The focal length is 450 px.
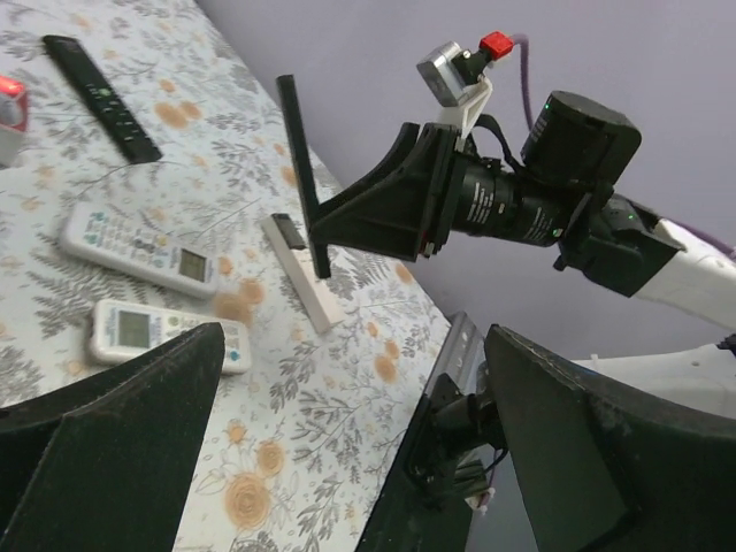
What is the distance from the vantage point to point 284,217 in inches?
21.56

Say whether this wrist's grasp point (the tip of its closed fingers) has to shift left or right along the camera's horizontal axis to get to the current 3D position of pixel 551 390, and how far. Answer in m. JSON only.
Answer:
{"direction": "right", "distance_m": 0.044}

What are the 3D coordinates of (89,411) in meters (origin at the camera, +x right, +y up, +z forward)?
(-0.047, -0.023, 0.077)

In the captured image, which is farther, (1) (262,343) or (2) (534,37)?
(2) (534,37)

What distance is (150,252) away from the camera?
383 mm

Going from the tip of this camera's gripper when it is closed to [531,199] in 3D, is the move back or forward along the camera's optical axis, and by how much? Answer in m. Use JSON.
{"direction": "forward", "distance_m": 0.200}

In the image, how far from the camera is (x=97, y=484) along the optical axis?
7.9 centimetres

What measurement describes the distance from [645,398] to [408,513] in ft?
1.446

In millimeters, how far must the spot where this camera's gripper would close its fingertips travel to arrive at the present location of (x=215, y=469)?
261

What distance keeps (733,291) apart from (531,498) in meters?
0.379

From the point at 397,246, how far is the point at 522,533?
487mm

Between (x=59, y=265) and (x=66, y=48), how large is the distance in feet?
0.834

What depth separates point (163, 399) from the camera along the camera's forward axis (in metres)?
0.105

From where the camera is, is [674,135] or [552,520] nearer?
[552,520]

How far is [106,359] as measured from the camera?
315mm

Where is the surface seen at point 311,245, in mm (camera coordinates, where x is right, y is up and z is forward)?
(-37, 27, 349)

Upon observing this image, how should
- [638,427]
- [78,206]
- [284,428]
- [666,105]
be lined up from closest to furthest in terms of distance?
[638,427]
[78,206]
[284,428]
[666,105]

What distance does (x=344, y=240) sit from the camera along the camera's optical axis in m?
0.342

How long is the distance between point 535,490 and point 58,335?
33.1 centimetres

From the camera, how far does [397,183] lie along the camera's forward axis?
12.85 inches

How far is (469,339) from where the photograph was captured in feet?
2.610

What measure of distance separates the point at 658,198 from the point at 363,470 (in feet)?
1.814

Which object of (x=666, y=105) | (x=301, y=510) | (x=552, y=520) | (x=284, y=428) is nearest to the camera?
(x=552, y=520)

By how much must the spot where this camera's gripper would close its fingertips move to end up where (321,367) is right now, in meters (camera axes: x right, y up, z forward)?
(-0.040, -0.077, 0.345)

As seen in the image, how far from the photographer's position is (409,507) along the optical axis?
47.6cm

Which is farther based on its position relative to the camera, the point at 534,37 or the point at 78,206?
the point at 534,37

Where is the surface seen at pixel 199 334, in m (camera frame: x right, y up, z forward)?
(-0.046, -0.016, 0.131)
